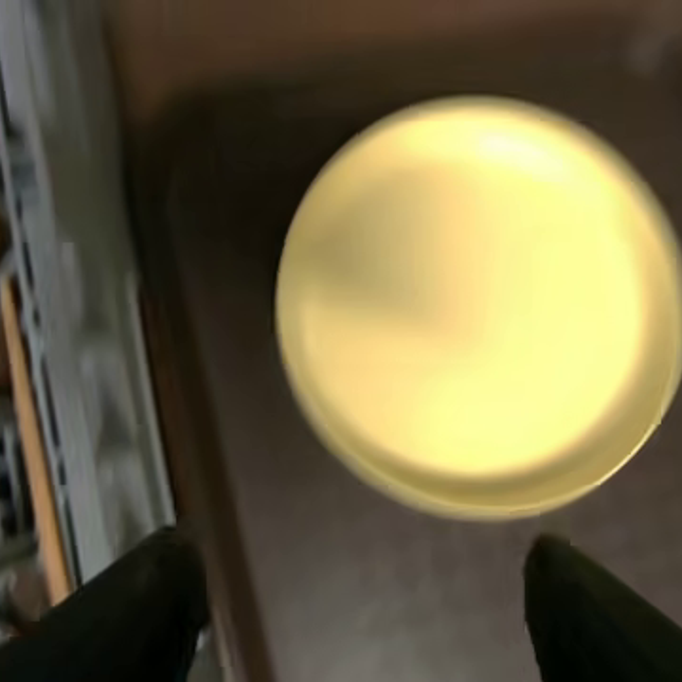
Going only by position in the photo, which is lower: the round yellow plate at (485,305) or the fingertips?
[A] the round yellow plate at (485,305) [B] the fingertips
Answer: B
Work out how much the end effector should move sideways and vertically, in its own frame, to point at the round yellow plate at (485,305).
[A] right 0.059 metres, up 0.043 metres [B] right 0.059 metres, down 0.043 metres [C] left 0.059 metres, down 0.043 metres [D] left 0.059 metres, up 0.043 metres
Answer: B
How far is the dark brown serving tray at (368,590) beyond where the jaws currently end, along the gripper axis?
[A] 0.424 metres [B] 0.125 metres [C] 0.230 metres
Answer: B
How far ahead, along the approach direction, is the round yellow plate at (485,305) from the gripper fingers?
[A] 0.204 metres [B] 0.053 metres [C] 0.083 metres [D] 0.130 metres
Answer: A
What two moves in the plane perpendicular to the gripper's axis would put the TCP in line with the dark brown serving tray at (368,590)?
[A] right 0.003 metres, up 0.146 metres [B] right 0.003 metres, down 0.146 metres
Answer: B
